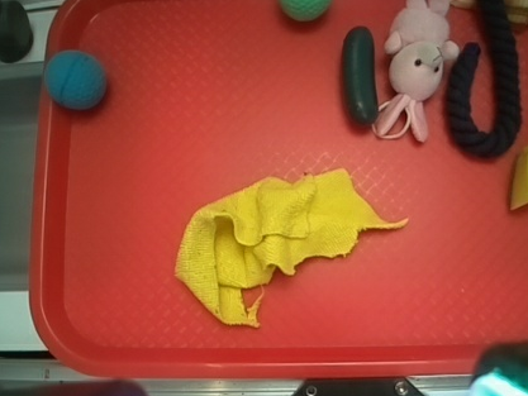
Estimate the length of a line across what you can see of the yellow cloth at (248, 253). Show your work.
Actual size ≈ 12.0 cm
Edges: (193, 292), (352, 183)
Size in the image = √((352 − 193)² + (292 − 183)²) = 193 px
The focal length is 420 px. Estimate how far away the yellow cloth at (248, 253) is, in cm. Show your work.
Distance = focal length × actual size ÷ size in the image = 420 × 12.0 ÷ 193 = 26.1 cm
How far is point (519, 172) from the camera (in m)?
0.28
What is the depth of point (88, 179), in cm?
27.5
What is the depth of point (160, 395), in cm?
26.6
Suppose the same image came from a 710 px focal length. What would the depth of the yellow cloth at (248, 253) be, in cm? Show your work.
Distance = focal length × actual size ÷ size in the image = 710 × 12.0 ÷ 193 = 44.1 cm
